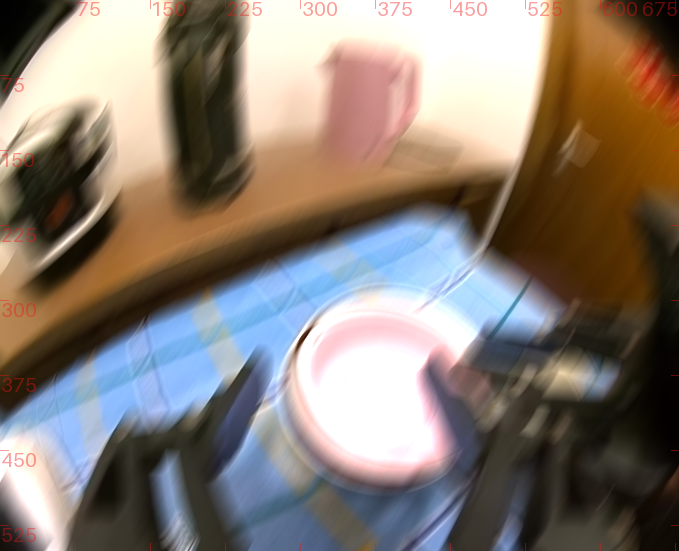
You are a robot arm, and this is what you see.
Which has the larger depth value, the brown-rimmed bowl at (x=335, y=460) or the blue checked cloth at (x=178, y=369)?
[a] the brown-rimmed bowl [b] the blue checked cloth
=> [b] the blue checked cloth
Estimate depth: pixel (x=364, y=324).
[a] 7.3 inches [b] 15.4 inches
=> [a] 7.3 inches
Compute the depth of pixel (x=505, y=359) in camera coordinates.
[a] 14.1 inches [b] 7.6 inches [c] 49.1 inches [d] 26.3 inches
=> [b] 7.6 inches
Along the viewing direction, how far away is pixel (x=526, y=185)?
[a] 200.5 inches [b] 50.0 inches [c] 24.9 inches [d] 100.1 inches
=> [c] 24.9 inches
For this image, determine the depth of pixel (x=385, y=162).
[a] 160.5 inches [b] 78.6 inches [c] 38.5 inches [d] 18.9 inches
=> [d] 18.9 inches
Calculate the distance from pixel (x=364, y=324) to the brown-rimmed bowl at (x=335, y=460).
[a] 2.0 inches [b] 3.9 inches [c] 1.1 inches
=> [b] 3.9 inches
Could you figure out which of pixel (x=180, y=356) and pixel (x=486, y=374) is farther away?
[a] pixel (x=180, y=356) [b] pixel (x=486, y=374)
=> [a] pixel (x=180, y=356)
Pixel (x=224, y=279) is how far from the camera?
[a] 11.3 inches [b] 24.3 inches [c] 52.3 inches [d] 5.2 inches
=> [a] 11.3 inches
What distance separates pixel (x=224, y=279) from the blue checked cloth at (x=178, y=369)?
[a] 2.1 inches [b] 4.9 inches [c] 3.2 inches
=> [b] 4.9 inches
